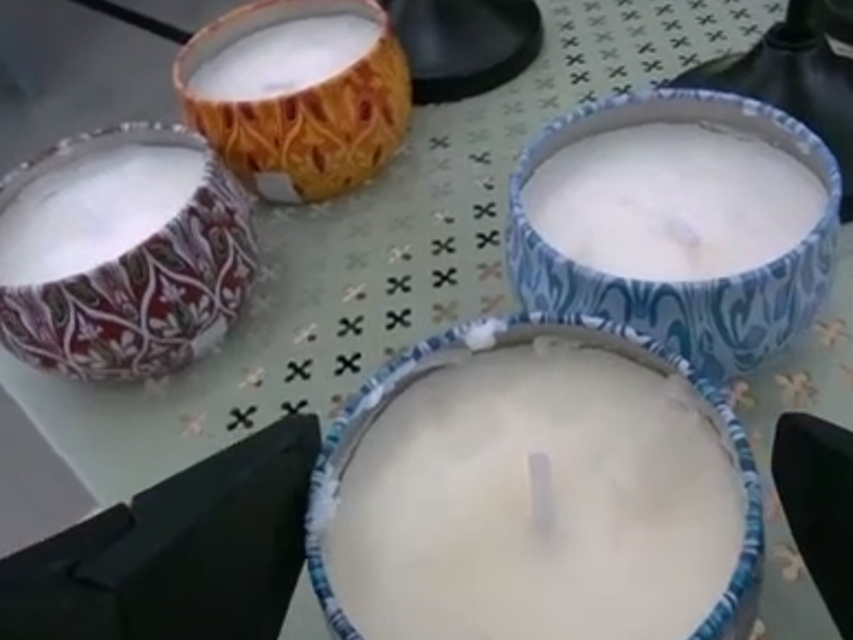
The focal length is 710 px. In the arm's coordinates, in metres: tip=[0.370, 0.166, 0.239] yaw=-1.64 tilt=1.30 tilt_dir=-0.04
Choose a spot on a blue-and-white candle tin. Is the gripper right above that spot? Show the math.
Blue-and-white candle tin: pixel (528, 520)
Spot straight below the gripper: (554, 451)
Offset right in the picture: about -0.004 m
Offset up in the picture: about -0.010 m
Picture right, in the arm's axes = (cos(yaw), sin(yaw)) = (cos(-1.64), sin(-1.64)) = (-0.069, -0.998)
Picture up, in the arm's axes = (-sin(yaw), cos(yaw)) = (0.998, -0.069)
Move = offset right * picture right + offset up * picture up = -0.004 * (-0.069, -0.998) + (-0.010) * (0.998, -0.069) = (-0.010, 0.005) m
Goal = tip + move = (0.370, 0.166) + (-0.010, 0.005) = (0.360, 0.171) m
Distance to move = sqrt((-0.010)^2 + 0.005^2) = 0.011 m
Lined up (within 0.02 m)? 0.011 < 0.02, so yes
